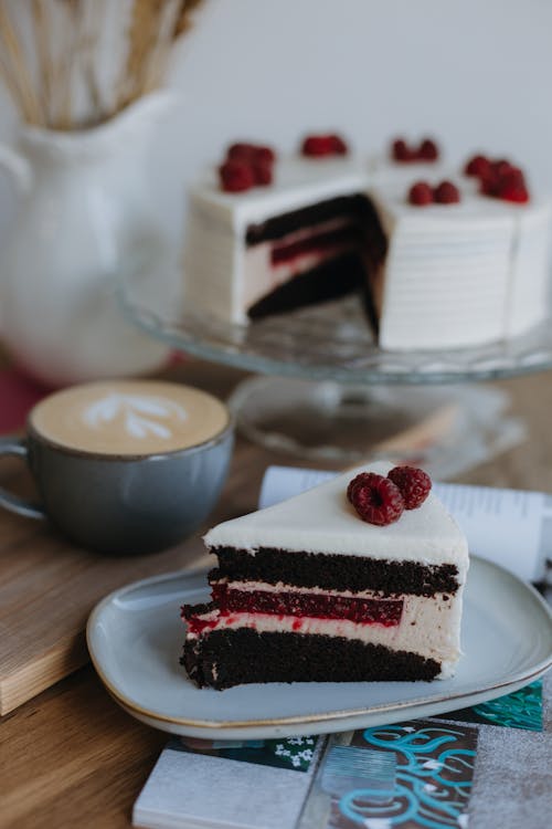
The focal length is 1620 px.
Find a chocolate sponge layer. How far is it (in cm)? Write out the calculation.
Pixel: (296, 659)
Edges: (183, 657), (439, 665)
Size in the image = √((439 − 183)² + (665 − 657)²) = 256 px
Real size ≈ 10.1 cm
Depth = focal length × real size ÷ size in the image = 1620 × 10.1 ÷ 256 = 63.9 cm
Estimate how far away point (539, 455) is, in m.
0.880
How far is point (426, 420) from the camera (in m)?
0.902
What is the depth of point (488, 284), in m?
0.834
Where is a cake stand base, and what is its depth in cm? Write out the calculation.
Pixel: (377, 422)
Edges: (233, 411), (522, 431)
Size in the image = √((522 − 233)² + (431 − 411)²) = 290 px
Real size ≈ 16.2 cm
Depth = focal length × real size ÷ size in the image = 1620 × 16.2 ÷ 290 = 90.5 cm
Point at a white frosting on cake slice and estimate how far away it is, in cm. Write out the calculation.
Pixel: (348, 530)
Edges: (211, 530), (465, 538)
Size in the image = √((465 − 211)² + (538 − 530)²) = 254 px
Real size ≈ 9.9 cm
Depth = focal length × real size ÷ size in the image = 1620 × 9.9 ÷ 254 = 63.1 cm
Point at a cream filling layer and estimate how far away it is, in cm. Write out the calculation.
Pixel: (406, 636)
Edges: (188, 633), (459, 629)
Size in the image = √((459 − 188)² + (633 − 629)²) = 271 px
Real size ≈ 10.7 cm
Depth = focal length × real size ÷ size in the image = 1620 × 10.7 ÷ 271 = 64.0 cm
